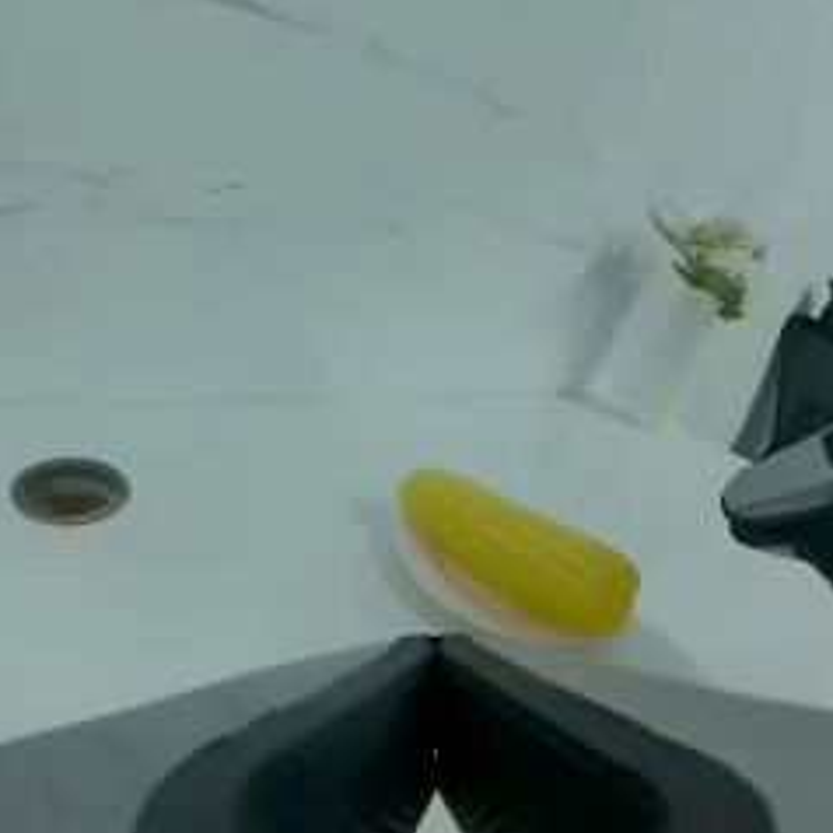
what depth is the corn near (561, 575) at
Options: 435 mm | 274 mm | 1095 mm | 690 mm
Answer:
274 mm
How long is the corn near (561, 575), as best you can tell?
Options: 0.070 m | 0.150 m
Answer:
0.150 m
